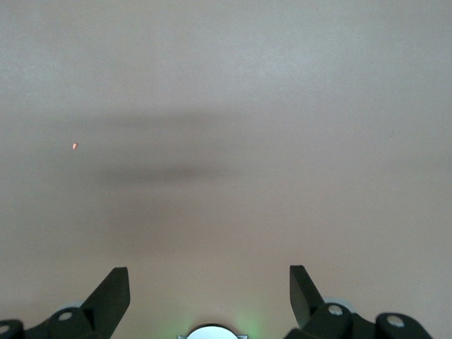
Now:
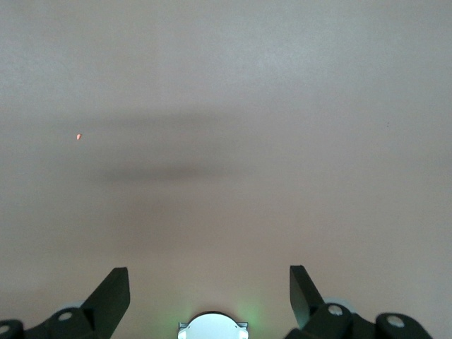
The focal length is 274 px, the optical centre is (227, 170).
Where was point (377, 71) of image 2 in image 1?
[381, 80]
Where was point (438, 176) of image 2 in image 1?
[442, 187]
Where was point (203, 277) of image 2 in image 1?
[202, 289]
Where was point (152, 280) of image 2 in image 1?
[150, 292]
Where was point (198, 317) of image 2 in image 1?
[196, 330]
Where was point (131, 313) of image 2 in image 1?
[129, 324]
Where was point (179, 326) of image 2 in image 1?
[178, 338]
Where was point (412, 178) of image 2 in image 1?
[416, 188]
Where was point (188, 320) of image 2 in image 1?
[187, 333]
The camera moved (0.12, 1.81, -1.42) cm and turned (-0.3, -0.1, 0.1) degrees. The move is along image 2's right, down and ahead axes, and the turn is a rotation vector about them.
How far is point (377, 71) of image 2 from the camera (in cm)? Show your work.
Match in image 1: (381, 80)
Lens distortion: small
Without the rotation = (381, 80) rotated by (0.3, 0.1, -0.1) degrees = (382, 78)
Parallax in y = 78 - 71 = 7 px, too small to triangulate
Depth by eye ≈ 53.2 cm
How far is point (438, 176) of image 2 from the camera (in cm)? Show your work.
Match in image 1: (442, 187)
Lens distortion: small
Without the rotation = (442, 187) rotated by (0.3, 0.1, -0.1) degrees = (443, 185)
Parallax in y = 185 - 176 = 9 px, too small to triangulate
Depth by eye ≈ 59.7 cm
